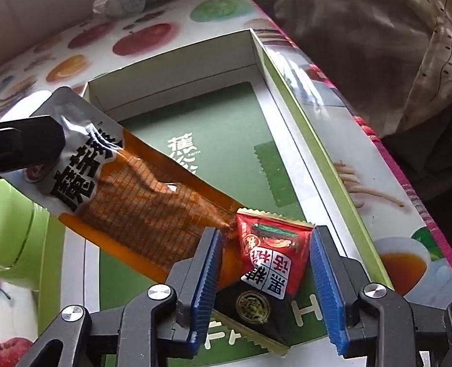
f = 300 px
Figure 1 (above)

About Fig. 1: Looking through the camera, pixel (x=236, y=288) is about one hundred six millimetres away.
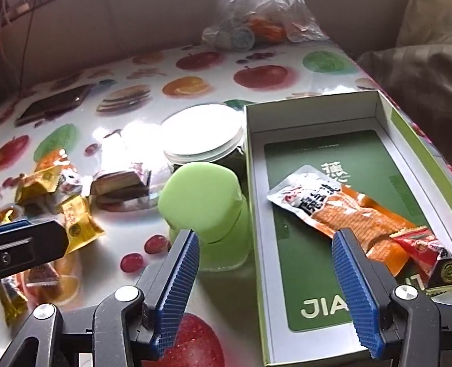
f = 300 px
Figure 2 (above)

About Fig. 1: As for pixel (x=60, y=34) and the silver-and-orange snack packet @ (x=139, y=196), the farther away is pixel (x=60, y=34).
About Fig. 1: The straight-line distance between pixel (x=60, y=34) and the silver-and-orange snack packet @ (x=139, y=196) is five hundred sixty-six millimetres.
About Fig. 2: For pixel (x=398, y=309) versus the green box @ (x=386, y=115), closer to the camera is pixel (x=398, y=309).
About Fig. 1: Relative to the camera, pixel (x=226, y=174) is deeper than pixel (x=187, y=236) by fifty-eight millimetres.
